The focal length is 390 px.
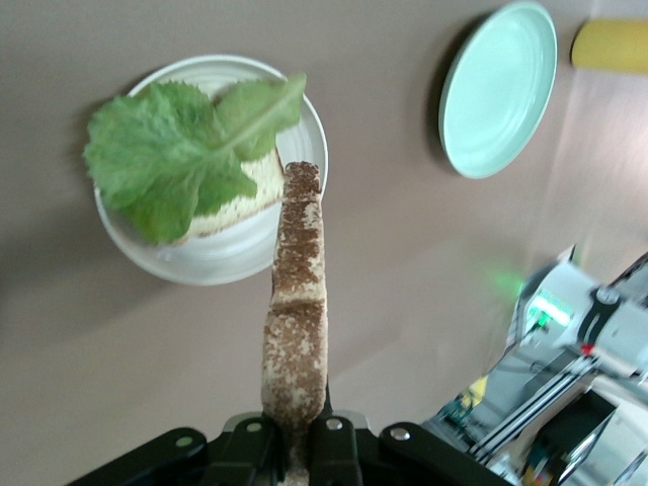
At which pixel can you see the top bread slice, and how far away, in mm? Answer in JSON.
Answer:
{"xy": [295, 334], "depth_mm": 123}

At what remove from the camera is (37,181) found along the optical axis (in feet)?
0.92

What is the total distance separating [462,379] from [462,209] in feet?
1.60

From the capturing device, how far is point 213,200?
0.33m

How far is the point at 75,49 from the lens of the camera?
0.26m

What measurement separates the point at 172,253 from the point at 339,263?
0.680ft

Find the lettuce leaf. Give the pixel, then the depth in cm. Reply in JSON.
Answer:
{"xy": [177, 157], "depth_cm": 28.5}

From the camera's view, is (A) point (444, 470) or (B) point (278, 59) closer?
(A) point (444, 470)

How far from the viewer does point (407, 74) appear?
412 millimetres

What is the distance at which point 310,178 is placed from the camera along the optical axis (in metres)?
0.19

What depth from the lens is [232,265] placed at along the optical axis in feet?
1.27

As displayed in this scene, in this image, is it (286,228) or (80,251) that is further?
(80,251)

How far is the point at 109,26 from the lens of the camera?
263 millimetres

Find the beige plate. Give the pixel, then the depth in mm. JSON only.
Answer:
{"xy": [201, 265], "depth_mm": 369}

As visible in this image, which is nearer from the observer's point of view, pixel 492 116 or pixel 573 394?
pixel 492 116

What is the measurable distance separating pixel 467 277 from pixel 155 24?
58.3 cm

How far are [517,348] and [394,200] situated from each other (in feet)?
2.29

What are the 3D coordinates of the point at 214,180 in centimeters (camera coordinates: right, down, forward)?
(-9.1, -5.3, 31.4)

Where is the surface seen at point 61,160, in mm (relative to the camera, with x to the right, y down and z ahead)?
(-194, -63, 283)

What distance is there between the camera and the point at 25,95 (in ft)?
0.84
